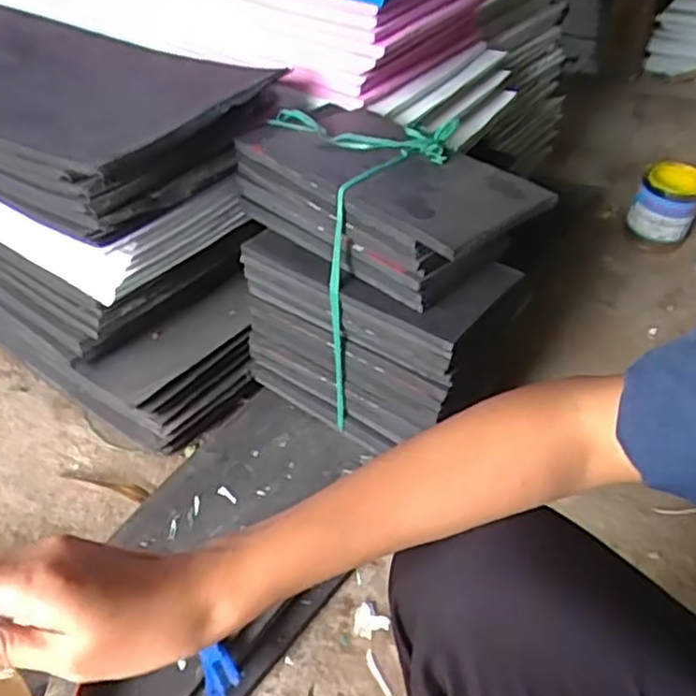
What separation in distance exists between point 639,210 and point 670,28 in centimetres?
122.2

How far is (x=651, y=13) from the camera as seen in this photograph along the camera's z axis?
2.212 m

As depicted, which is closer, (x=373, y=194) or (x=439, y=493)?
(x=439, y=493)

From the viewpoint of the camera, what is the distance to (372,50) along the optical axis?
31.65 inches

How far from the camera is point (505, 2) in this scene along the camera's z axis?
44.37 inches

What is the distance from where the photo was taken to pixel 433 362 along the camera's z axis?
0.701 metres

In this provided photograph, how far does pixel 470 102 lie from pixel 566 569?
2.585 ft

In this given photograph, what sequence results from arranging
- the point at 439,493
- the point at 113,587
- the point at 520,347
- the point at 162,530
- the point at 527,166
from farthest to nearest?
the point at 527,166 → the point at 520,347 → the point at 162,530 → the point at 439,493 → the point at 113,587

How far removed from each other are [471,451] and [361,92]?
0.636m

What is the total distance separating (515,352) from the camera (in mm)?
1120

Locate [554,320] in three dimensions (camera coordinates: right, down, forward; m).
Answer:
(0.336, -0.045, 1.119)

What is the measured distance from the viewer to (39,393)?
3.298ft

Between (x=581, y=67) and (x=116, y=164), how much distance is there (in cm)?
202.1

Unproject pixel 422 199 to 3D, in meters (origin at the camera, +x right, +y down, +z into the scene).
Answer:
(0.073, -0.145, 0.669)

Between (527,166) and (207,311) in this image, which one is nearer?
(207,311)

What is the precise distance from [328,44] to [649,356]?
2.173ft

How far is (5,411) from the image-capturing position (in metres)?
0.985

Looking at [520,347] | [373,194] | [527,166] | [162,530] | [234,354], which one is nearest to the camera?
[373,194]

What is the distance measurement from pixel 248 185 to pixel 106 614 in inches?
23.75

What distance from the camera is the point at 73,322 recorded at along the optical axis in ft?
2.786

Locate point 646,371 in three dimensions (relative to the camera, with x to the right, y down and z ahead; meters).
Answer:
(0.135, 0.011, 0.311)

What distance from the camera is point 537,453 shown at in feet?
1.096

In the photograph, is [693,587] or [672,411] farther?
[693,587]
